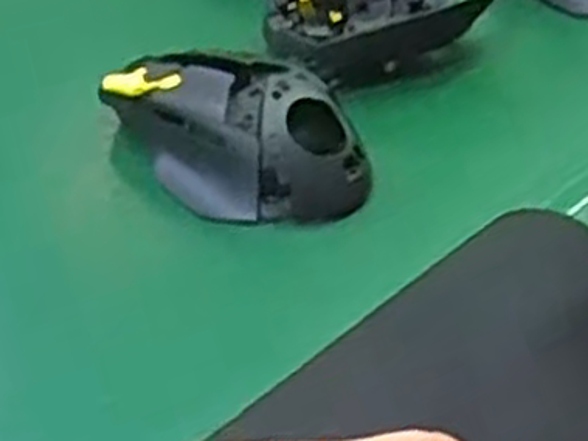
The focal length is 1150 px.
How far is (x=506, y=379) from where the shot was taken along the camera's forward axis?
1.299 feet

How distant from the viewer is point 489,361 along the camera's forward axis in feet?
1.312

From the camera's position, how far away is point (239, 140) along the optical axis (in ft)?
1.470

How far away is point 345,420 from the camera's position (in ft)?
1.247

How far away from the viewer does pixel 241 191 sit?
1.483 ft

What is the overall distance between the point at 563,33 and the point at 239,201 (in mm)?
198

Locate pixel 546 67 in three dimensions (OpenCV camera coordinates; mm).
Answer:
(117, -72, 531)

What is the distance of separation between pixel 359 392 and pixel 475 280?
0.066 meters

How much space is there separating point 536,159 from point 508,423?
0.479 feet

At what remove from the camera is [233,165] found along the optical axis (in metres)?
0.452

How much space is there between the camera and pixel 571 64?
532mm

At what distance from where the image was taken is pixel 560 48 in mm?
540

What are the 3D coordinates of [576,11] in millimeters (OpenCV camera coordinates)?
(139, -104, 564)

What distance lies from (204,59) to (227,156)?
56 millimetres

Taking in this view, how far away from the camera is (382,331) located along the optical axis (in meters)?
0.404

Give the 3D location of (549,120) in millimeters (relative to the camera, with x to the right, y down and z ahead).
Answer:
(113, -45, 506)
